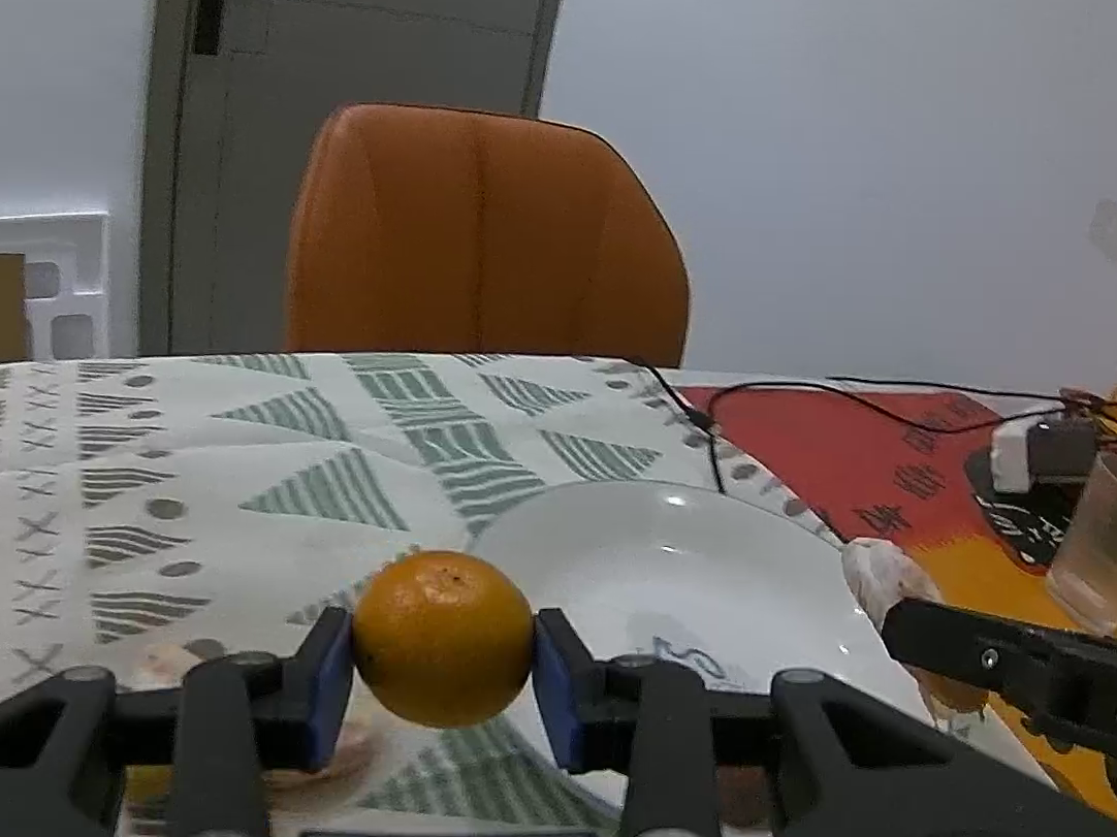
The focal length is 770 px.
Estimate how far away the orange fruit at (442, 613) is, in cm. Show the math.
Real span ≈ 3.3 cm
Edge pixels: (442, 551), (442, 727)
Span in the image = 727 - 551 = 176 px
Depth = focal length · real span / span in the image = 770 · 3.3 / 176 = 14.4 cm
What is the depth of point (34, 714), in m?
0.082
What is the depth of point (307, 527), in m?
0.350
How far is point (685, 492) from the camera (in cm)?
36.1
